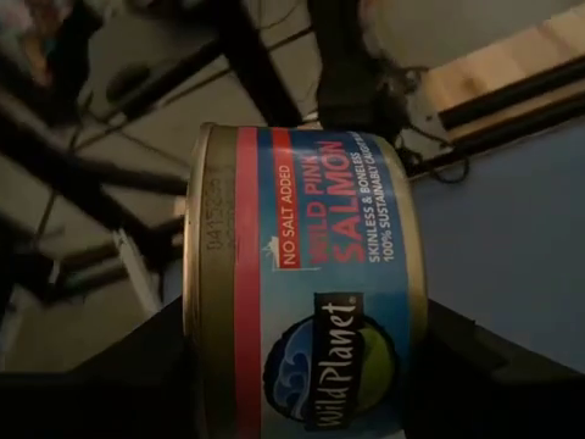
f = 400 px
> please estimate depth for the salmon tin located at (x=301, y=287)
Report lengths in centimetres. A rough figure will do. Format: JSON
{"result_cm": 7}
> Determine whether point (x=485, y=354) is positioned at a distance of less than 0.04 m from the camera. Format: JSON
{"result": false}
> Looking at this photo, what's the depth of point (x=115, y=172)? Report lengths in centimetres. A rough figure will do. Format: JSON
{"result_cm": 47}
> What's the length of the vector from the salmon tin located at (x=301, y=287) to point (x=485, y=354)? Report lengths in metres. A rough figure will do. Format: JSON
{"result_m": 0.03}
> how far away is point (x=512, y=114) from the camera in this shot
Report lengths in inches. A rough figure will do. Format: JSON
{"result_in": 20}
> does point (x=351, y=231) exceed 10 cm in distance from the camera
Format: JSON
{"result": false}
